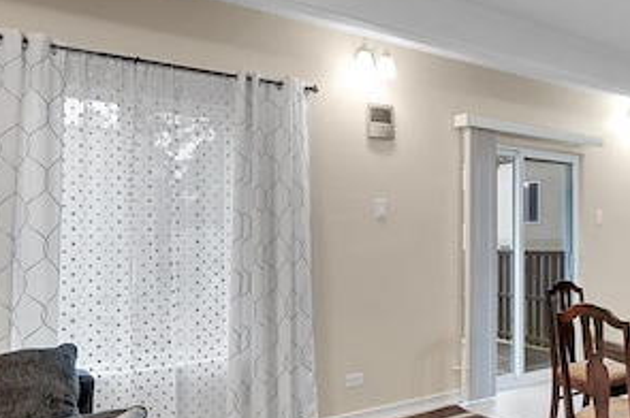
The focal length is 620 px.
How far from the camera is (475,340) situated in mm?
4520

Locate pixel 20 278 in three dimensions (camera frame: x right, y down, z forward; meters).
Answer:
(-1.34, 0.33, 3.20)

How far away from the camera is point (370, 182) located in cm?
425

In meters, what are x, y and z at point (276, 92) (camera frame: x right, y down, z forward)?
(-0.20, -0.69, 3.84)

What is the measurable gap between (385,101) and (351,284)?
50.9 inches

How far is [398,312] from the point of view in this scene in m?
4.31

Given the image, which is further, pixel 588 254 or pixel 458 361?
pixel 588 254

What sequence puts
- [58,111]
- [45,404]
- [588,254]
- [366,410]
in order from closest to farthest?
1. [45,404]
2. [58,111]
3. [366,410]
4. [588,254]

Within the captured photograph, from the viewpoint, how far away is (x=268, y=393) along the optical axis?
370 cm

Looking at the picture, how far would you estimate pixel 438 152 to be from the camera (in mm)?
4511

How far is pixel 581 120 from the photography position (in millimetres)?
5285

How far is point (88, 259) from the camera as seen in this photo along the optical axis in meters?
3.37

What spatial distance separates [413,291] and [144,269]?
1.84m

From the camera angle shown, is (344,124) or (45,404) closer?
(45,404)

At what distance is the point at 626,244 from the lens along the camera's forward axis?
5.64 metres

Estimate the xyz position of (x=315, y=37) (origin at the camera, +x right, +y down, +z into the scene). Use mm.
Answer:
(35, -1099, 4079)

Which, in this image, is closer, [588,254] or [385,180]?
[385,180]

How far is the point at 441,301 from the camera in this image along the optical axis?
4480 millimetres

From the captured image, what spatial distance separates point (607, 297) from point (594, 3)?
3104 millimetres

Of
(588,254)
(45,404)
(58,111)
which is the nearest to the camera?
(45,404)

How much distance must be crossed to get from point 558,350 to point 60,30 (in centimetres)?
292

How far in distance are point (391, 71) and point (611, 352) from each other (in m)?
2.39

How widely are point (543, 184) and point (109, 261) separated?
364 cm
